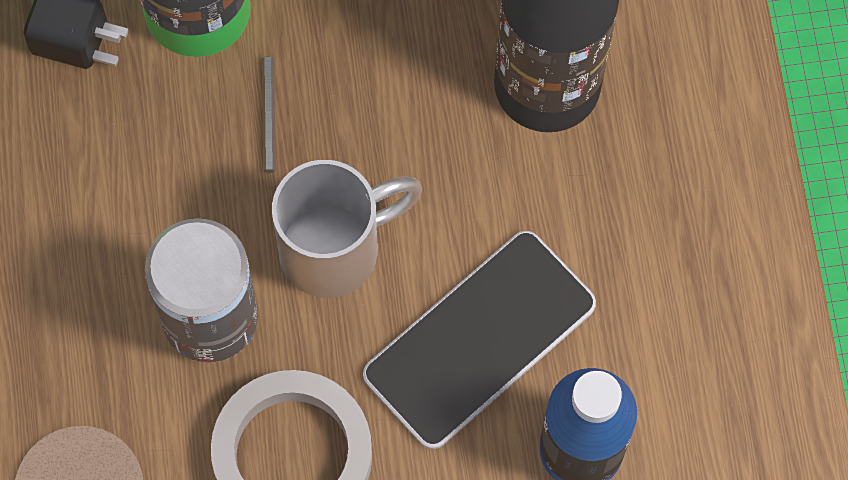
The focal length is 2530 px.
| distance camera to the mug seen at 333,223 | 1.75 metres. |
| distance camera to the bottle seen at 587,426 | 1.58 metres. |
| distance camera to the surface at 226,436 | 1.68 metres. |
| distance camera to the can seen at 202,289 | 1.61 metres. |
